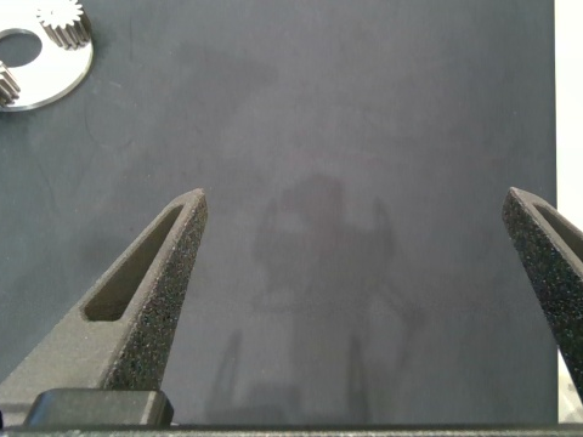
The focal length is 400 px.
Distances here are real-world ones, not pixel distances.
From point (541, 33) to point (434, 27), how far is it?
0.482ft

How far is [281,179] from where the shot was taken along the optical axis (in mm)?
390

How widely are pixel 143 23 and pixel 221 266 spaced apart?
0.950ft

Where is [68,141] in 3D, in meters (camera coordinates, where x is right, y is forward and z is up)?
(-0.211, 0.388, 0.073)

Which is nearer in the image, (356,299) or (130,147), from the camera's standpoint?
(356,299)

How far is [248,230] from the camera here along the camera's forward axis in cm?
37.0

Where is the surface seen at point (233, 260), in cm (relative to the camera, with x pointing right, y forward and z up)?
(-5.1, 35.9, -3.8)

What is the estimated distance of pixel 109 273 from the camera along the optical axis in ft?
0.31

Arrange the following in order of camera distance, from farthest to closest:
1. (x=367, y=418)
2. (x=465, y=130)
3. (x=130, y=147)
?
1. (x=465, y=130)
2. (x=130, y=147)
3. (x=367, y=418)

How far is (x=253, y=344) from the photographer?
1.101 feet

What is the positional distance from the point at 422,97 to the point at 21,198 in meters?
0.41

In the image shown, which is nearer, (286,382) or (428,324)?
(286,382)

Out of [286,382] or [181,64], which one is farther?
[181,64]

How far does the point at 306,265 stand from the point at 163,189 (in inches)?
5.96

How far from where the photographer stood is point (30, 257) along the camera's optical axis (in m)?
0.35

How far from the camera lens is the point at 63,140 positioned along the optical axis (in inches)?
15.28

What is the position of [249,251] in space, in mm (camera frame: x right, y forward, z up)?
(-38, 363, -30)

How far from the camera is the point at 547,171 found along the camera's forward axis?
0.41m

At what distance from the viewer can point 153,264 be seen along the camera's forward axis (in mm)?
96

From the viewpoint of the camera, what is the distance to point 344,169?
399 mm

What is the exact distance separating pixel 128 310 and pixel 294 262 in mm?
283

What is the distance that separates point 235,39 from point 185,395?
36.5 centimetres

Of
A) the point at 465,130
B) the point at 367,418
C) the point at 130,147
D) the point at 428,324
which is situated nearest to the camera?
the point at 367,418
